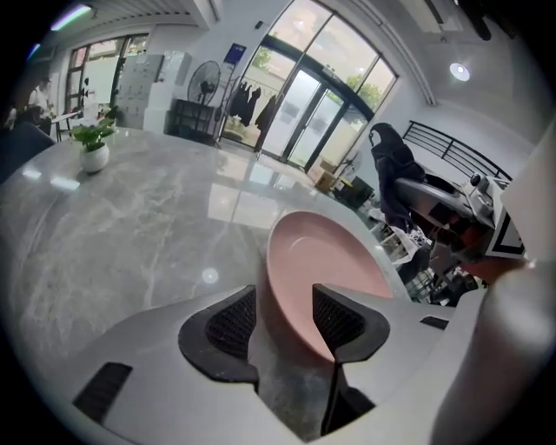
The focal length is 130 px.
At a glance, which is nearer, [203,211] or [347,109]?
[203,211]

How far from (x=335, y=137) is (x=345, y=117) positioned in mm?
639

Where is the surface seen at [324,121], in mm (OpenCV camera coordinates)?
(1115, -2673, 2920)

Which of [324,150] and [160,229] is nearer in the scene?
[160,229]

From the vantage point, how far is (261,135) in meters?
2.89

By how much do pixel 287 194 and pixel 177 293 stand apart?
12.41 inches

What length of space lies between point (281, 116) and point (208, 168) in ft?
11.33

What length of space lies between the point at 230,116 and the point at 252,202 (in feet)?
9.95

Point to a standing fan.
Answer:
[206, 77]

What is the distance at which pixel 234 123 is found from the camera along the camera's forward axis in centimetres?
260.9

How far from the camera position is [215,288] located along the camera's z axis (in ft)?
0.38

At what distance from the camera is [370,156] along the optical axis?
3.54m

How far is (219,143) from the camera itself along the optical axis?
2.57m

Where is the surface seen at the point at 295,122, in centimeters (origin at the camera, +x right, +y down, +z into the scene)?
(33.6, -251.8, 285.9)

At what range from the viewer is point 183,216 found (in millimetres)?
153

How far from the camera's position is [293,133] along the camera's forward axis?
3.05 m

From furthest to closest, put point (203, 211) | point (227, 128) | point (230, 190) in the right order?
point (227, 128)
point (230, 190)
point (203, 211)

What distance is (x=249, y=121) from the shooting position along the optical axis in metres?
2.29
